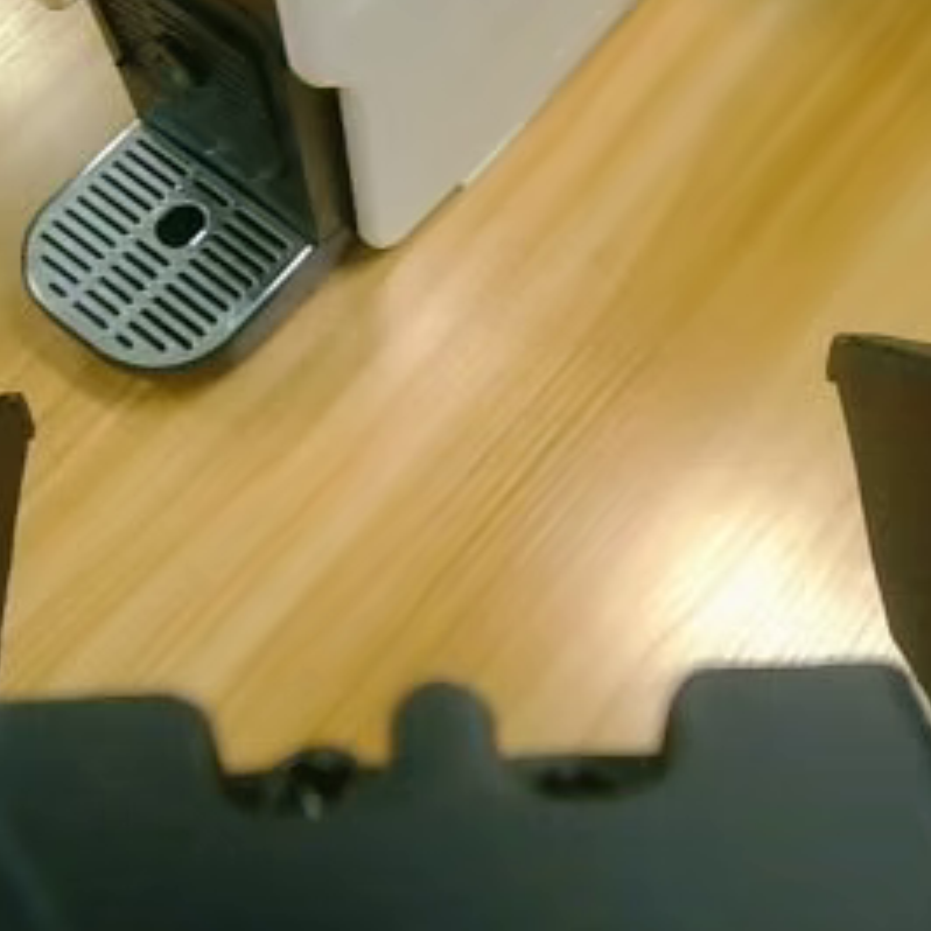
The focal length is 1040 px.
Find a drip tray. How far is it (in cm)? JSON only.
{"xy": [152, 260], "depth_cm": 34.9}
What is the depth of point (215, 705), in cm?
32.5
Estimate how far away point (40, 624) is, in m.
0.334
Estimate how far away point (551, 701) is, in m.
0.325
